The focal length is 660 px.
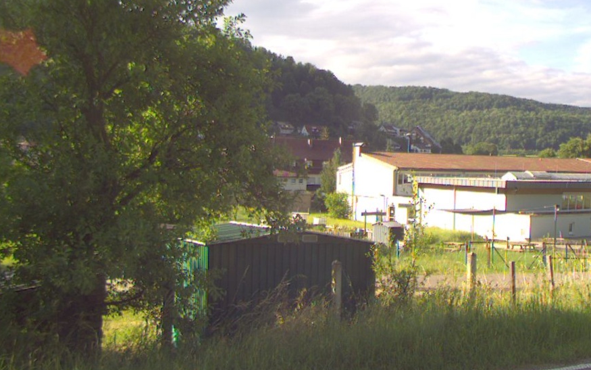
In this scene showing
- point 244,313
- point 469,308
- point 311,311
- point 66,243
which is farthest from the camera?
point 244,313

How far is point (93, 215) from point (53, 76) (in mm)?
1386

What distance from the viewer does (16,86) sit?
6026 mm

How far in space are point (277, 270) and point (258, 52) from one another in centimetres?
300

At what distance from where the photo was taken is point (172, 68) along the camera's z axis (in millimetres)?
6419

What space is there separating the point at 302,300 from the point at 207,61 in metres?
2.72

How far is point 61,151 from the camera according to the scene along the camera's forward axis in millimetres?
5965

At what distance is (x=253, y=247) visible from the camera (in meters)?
8.77

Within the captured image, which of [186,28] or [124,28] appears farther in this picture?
[124,28]

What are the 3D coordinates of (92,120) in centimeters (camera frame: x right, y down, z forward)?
(-196, -60, 656)

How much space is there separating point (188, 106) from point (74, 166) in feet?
7.21

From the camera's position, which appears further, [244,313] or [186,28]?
[244,313]

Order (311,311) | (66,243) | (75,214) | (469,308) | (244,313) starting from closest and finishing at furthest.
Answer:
(75,214) < (66,243) < (469,308) < (311,311) < (244,313)

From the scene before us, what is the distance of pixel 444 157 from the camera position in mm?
78823

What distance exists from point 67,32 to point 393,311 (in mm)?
4331

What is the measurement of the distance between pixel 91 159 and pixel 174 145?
61.8 inches

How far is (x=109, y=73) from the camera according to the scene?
23.7ft

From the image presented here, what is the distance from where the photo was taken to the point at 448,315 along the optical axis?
6843 millimetres

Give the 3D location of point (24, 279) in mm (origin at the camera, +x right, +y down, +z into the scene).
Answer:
(-2505, 846, 6275)

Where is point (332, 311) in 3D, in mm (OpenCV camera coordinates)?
(461, 1488, 8080)

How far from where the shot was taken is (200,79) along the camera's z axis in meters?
6.84

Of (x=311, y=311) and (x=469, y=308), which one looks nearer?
(x=469, y=308)

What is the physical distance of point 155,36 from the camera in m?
6.33
